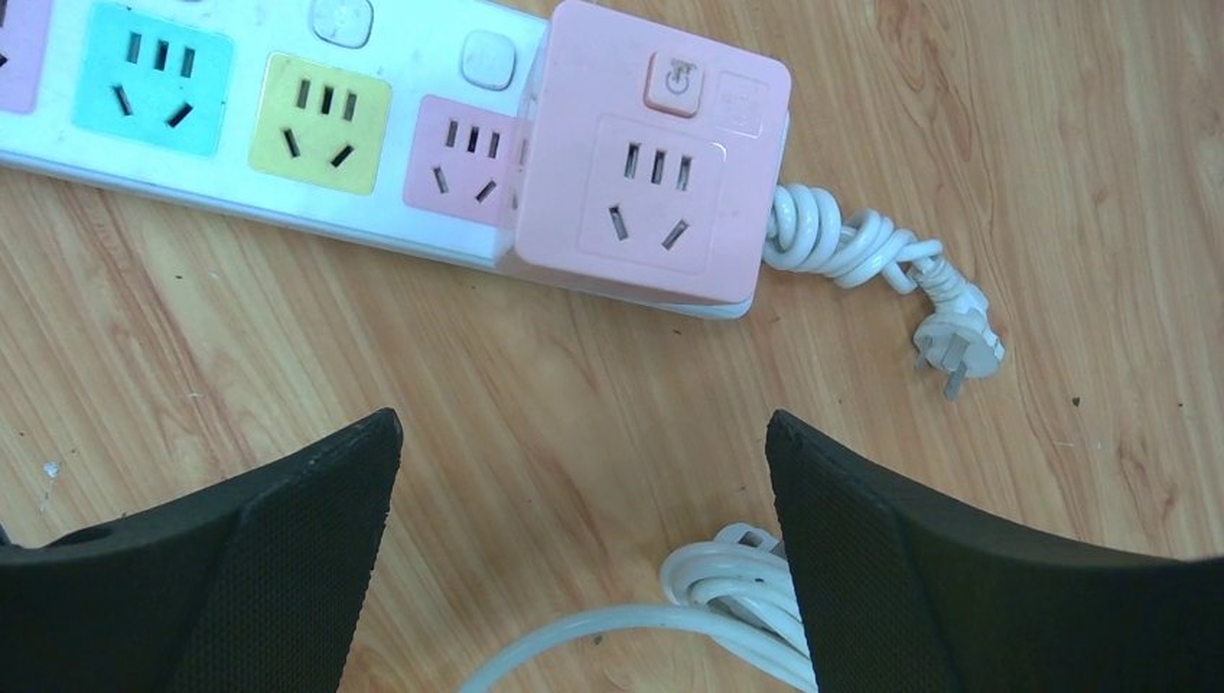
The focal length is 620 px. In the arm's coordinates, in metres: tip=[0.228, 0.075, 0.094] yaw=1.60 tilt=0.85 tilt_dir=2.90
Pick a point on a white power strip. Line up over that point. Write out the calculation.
White power strip: pixel (439, 49)
Where the gripper would land: (525, 383)
Error right in the image ≈ -0.030 m
Error up in the image ≈ 0.103 m
Image right, in the arm's axes = (cos(yaw), sin(yaw)) = (cos(1.60), sin(1.60)) = (-0.029, 1.000)
Image up, in the arm's axes = (-sin(yaw), cos(yaw)) = (-1.000, -0.029)
Move = error right × image right + error up × image up = -0.030 × (-0.029, 1.000) + 0.103 × (-1.000, -0.029) = (-0.102, -0.033) m
Goal = tip + move = (0.228, 0.075) + (-0.102, -0.033) = (0.126, 0.042) m
Distance to move = √((-0.102)² + (-0.033)²) = 0.107 m
Lined up before moving (within 0.02 m)? 0.107 ≥ 0.02, so no
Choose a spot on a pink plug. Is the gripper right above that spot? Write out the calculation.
Pink plug: pixel (651, 109)
Where the gripper would land: (525, 383)
Error right in the image ≈ 0.013 m
Error up in the image ≈ 0.072 m
Image right, in the arm's axes = (cos(yaw), sin(yaw)) = (cos(1.60), sin(1.60)) = (-0.029, 1.000)
Image up, in the arm's axes = (-sin(yaw), cos(yaw)) = (-1.000, -0.029)
Move = error right × image right + error up × image up = 0.013 × (-0.029, 1.000) + 0.072 × (-1.000, -0.029) = (-0.072, 0.011) m
Goal = tip + move = (0.228, 0.075) + (-0.072, 0.011) = (0.156, 0.086) m
Distance to move = √((-0.072)² + 0.011²) = 0.073 m
Lined up (within 0.02 m)? 0.073 ≥ 0.02, so no
